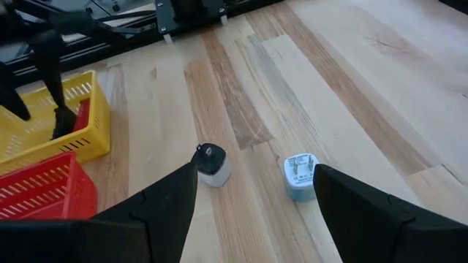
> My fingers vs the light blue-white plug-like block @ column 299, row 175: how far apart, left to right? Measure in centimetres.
4.3 right
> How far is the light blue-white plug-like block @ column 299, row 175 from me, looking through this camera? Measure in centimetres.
19.8
